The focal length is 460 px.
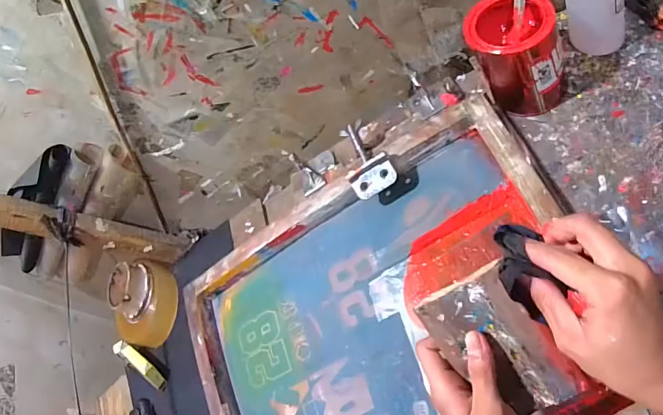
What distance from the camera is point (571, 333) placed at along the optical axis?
0.251 metres

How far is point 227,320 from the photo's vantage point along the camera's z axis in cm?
71.8

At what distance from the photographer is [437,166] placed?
61.1 cm

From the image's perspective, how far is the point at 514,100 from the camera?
56.6 centimetres

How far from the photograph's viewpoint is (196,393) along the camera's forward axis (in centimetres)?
70.0

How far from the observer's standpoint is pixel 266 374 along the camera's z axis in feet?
2.086

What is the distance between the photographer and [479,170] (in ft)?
1.877

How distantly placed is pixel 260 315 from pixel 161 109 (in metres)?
0.335

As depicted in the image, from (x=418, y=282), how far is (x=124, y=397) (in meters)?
0.678

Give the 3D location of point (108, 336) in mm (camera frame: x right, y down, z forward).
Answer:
(-575, 287, 1007)

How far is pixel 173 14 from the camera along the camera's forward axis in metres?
0.515

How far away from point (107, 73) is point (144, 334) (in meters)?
0.460

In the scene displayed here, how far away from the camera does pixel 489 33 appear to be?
0.547 meters

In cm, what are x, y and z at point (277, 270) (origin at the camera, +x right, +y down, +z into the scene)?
(-8.4, 9.2, 69.4)

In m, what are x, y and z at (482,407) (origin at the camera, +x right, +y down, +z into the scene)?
(0.103, 0.145, 0.294)

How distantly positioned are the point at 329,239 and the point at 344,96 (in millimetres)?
219
